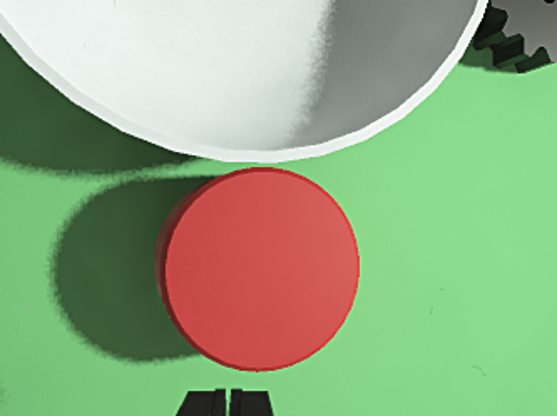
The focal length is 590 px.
(1) Still short of the cylinder at (x=256, y=268) after the jaws advance 26 mm straight ahead?
Solution: Yes
(2) Still short of the gear at (x=539, y=2) after the jaws advance 86 mm straight ahead?
Solution: Yes
(3) Still short of pixel (x=136, y=196) after the jaws advance 40 mm straight ahead?
Solution: Yes
(4) Still short of pixel (x=549, y=204) after the jaws advance 200 mm straight ahead?
Solution: No
(5) Measure the sideways offset of the gear at (x=539, y=2) from the jaws. Roughly is fine.
Solution: Should be 100 mm to the right.
(6) Move the end effector until it points at the cylinder at (x=256, y=268) — how far in each direction, sideways and vertical? Roughly is fine.
Solution: Translate 5 mm to the right and 11 mm up.
